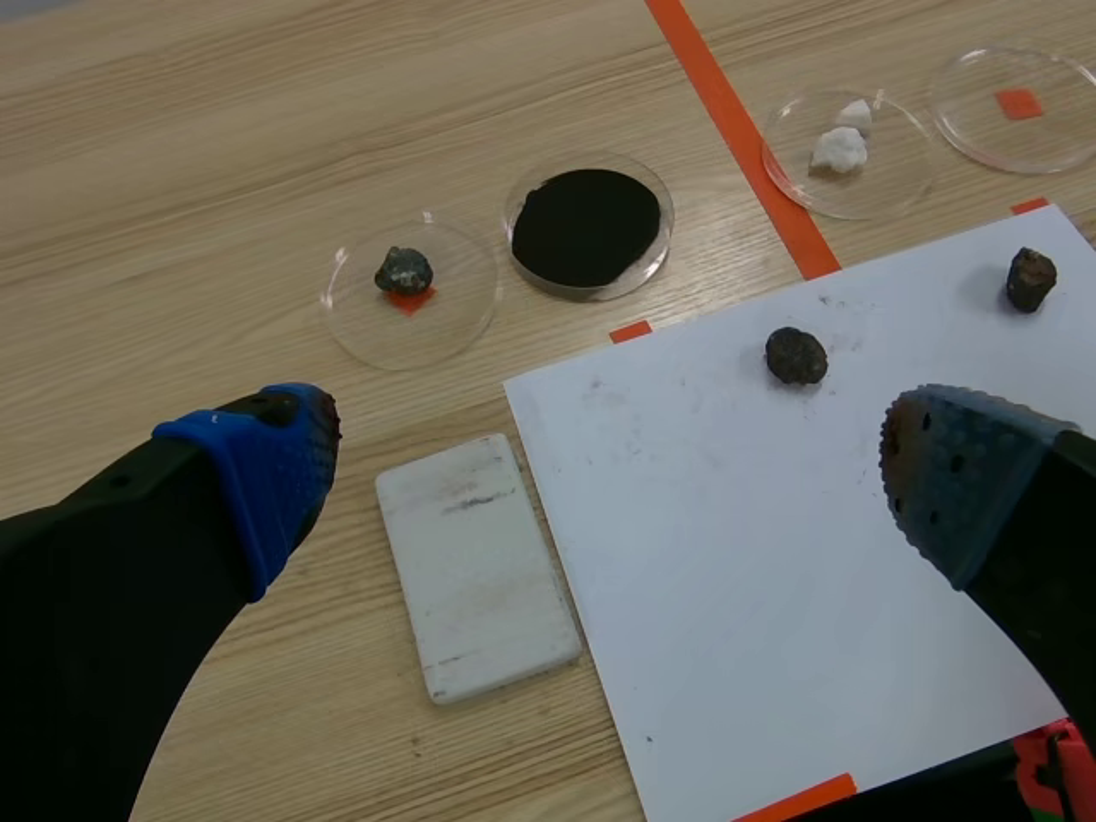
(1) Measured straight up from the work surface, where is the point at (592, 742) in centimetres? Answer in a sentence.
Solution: The point at (592, 742) is 0 cm above the work surface.
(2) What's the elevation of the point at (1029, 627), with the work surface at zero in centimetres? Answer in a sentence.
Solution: Measured up from the work surface, the point at (1029, 627) is at 20 cm.
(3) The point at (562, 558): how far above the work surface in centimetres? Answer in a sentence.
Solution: Relative to the work surface, the height of the point at (562, 558) is 0 cm.
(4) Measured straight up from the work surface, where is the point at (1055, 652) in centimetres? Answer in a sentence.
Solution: Measured up from the work surface, the point at (1055, 652) is at 20 cm.
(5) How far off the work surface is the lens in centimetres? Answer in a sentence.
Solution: The lens's height over the work surface is 29 cm.
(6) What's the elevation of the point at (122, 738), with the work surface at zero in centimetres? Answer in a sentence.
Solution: Measured up from the work surface, the point at (122, 738) is at 22 cm.
